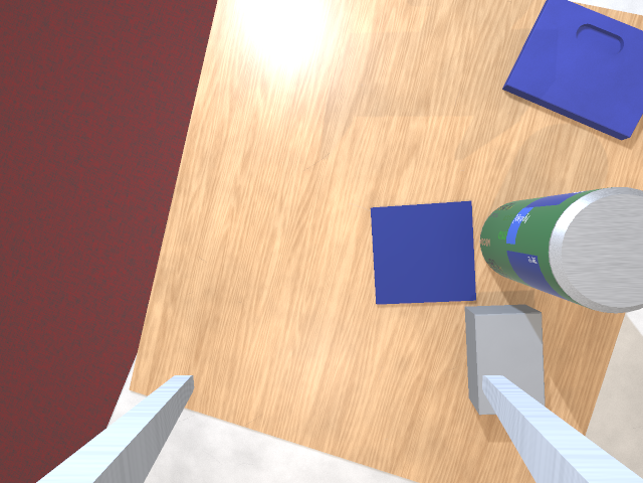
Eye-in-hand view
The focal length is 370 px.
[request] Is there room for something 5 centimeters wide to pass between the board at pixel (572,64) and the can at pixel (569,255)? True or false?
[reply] true
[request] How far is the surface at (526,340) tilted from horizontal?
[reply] about 0°
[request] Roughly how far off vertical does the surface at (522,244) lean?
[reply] about 0°
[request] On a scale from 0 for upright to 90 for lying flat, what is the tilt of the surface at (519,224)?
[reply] about 0°
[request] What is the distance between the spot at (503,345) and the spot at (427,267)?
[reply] about 8 centimeters
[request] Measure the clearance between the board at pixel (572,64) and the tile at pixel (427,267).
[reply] about 9 centimeters
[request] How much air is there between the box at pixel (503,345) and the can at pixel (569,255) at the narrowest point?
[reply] about 2 centimeters
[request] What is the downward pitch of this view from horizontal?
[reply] about 83°
